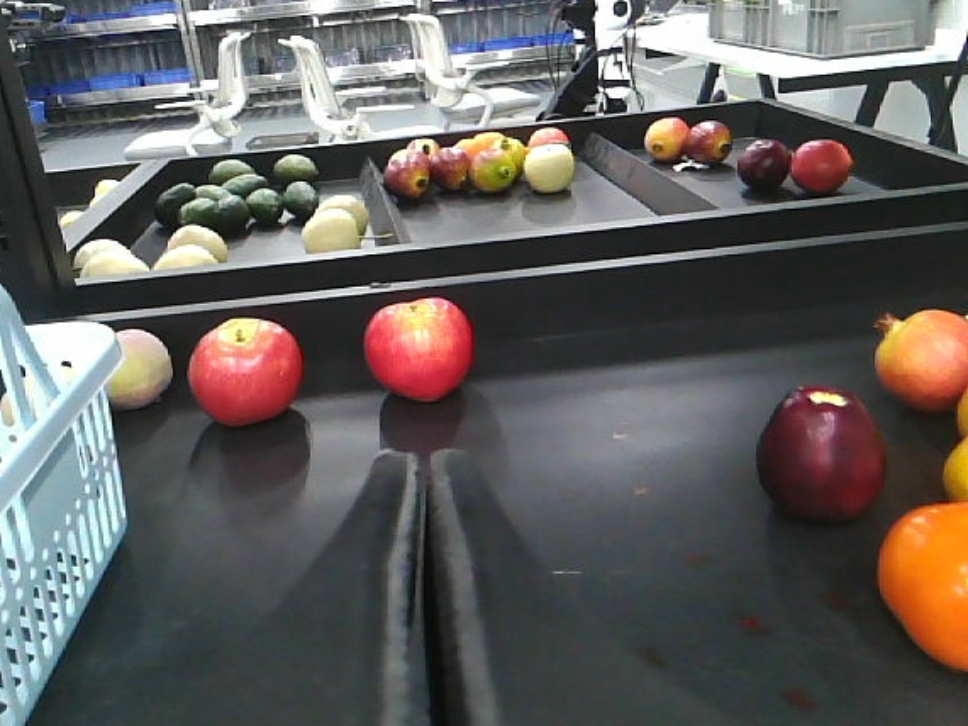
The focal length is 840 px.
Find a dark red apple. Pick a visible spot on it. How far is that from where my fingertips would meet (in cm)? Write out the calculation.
Where the fingertips would meet: at (421, 515), depth: about 12.0 cm
Dark red apple: at (821, 453), depth: about 51.7 cm
Ahead = object depth - fingertip depth = 51.7 - 12.0 = 39.7 cm
Right of the fingertips: about 24.5 cm
Down from the fingertips: about 6.0 cm
Total distance = sqrt(ahead^2 + right^2 + down^2) = sqrt(39.7^2 + 24.5^2 + 6.0^2) = 47.0 cm
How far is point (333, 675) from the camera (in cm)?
6.6
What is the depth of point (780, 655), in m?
0.448
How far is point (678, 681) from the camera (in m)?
0.439
